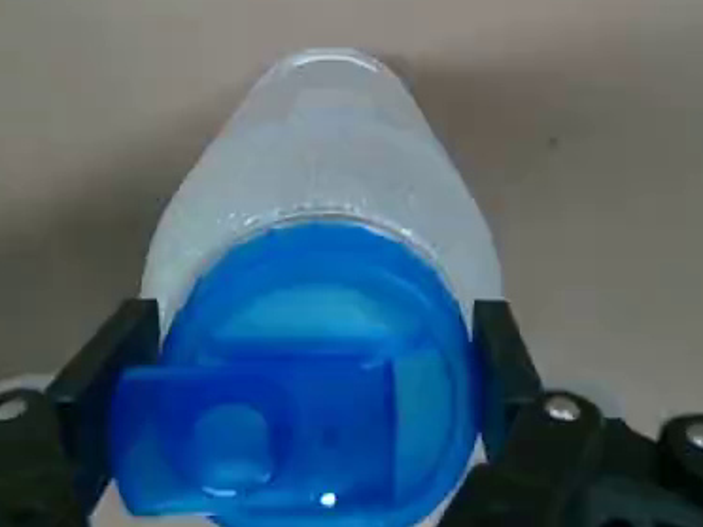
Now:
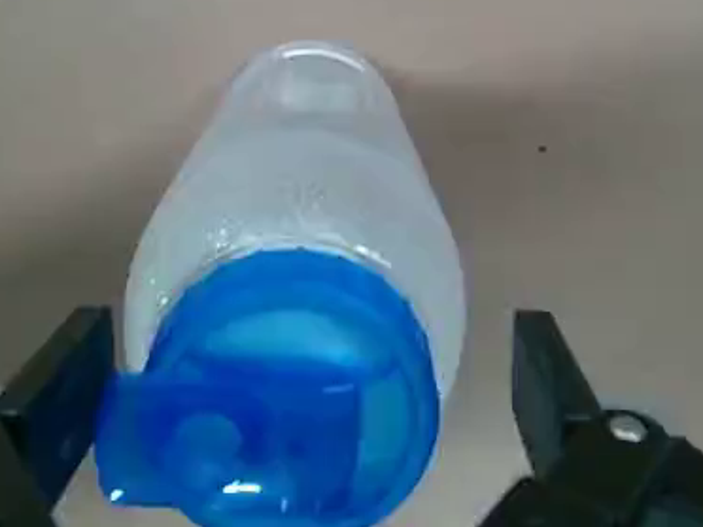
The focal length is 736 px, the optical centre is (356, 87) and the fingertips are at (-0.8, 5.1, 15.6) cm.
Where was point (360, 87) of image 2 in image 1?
[372, 80]
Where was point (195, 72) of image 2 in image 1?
[207, 70]
